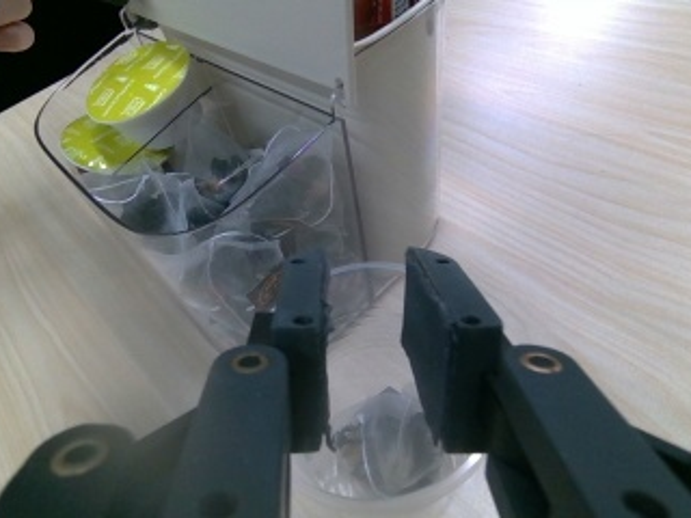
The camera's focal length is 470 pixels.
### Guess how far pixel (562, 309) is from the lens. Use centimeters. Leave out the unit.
23.5

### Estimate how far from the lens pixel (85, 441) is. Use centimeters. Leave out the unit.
5.9

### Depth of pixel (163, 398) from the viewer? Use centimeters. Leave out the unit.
23.2

